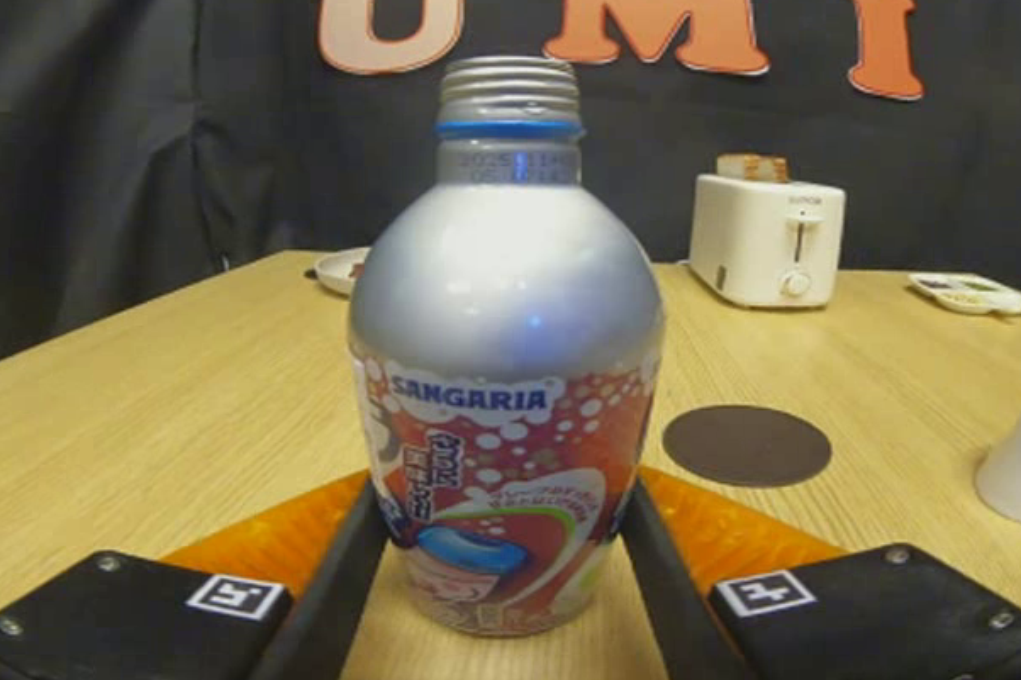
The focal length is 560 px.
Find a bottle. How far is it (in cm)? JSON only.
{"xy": [504, 362], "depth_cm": 9.7}
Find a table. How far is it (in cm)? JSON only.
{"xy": [136, 414], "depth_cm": 28.6}
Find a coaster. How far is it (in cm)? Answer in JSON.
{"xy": [747, 446], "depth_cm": 26.3}
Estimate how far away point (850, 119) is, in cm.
64.3
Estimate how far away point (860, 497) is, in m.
0.205
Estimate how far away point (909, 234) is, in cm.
66.9
